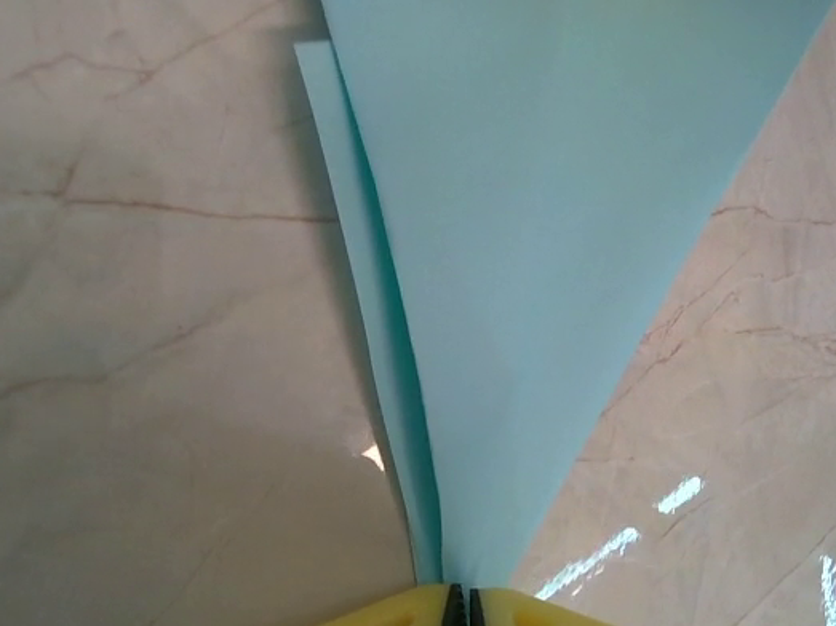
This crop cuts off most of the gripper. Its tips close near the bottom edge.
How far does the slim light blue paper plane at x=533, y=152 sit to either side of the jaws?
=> Right 1.0 cm.
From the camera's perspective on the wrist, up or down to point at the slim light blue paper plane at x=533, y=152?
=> Up.
